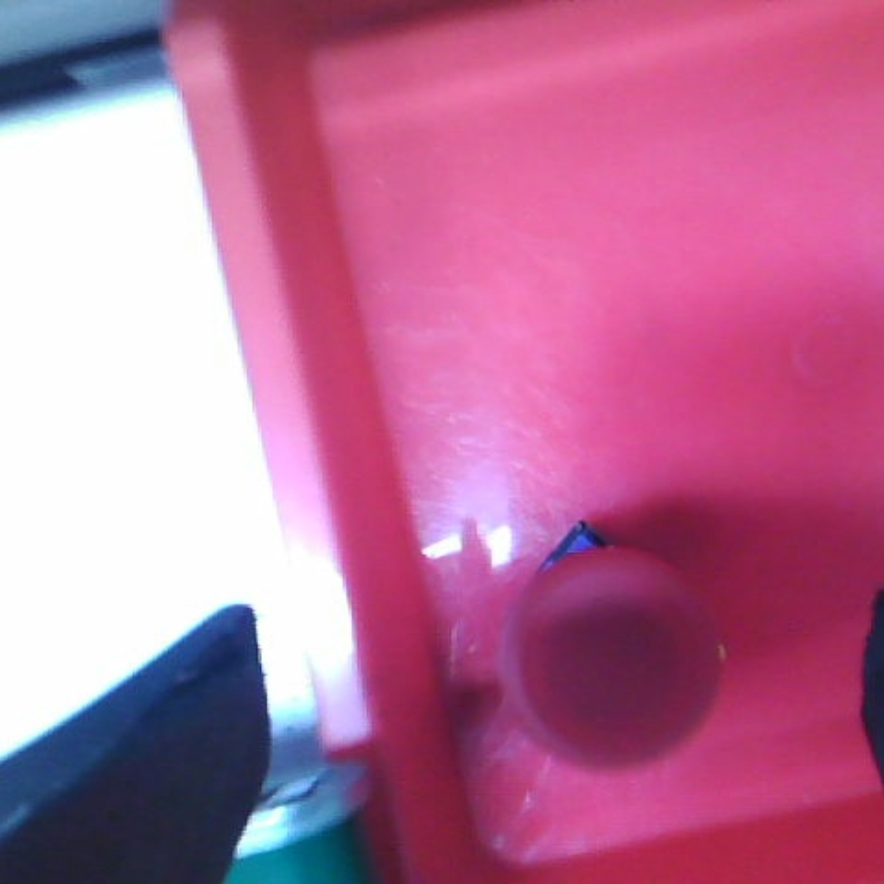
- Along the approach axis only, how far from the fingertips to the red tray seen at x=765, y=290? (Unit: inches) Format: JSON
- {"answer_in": 5.2}
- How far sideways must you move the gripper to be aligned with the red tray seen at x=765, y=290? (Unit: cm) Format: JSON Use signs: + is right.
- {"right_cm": 4.8}
